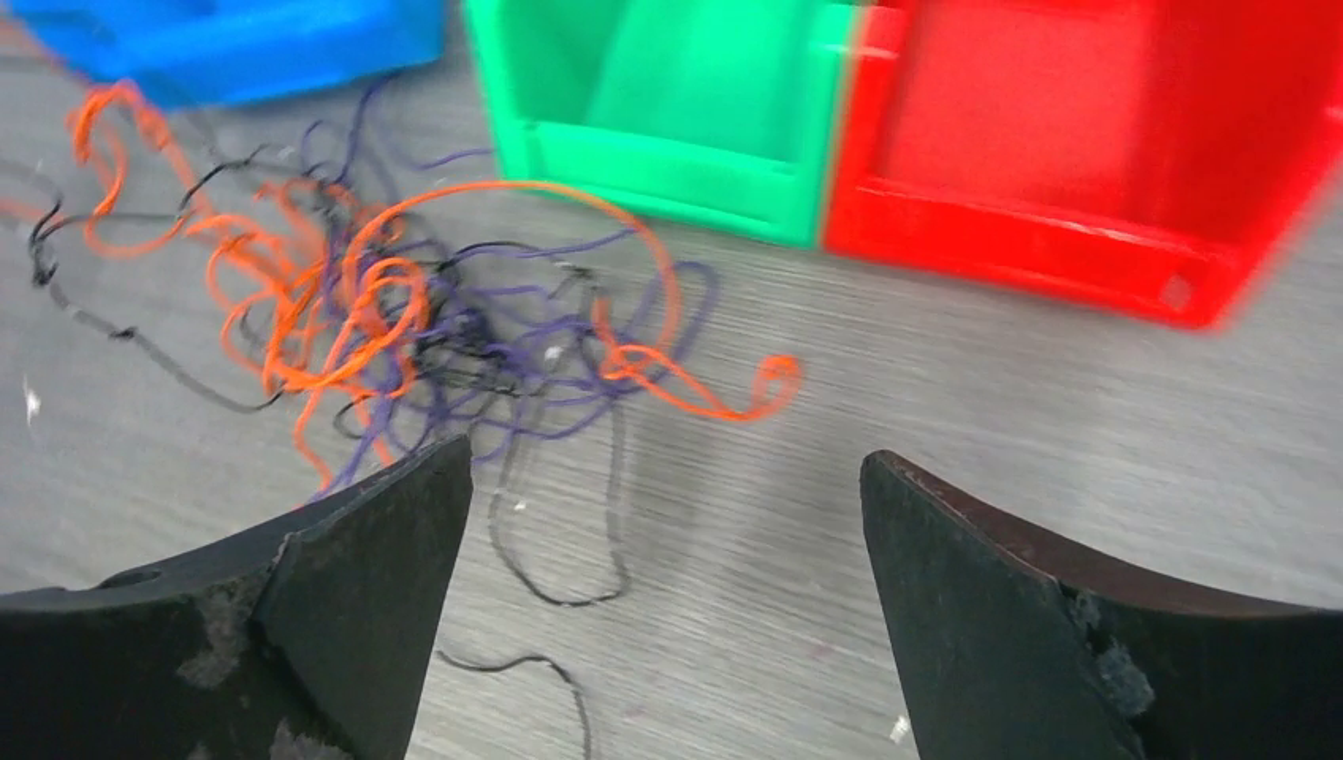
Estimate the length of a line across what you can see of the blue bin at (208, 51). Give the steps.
Actual span ≈ 15.4 cm
Opposite edges: (54, 54), (441, 54)
Span in the image = 441 - 54 = 387 px
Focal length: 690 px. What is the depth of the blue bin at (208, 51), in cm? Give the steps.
Distance from the camera = focal length * actual span / span in the image = 690 * 15.4 / 387 = 27.5 cm
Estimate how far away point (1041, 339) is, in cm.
23.7
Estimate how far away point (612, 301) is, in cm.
27.5
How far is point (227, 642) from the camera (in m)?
0.070
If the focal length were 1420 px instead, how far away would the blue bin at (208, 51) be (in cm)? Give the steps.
Distance from the camera = focal length * actual span / span in the image = 1420 * 15.4 / 387 = 56.5 cm
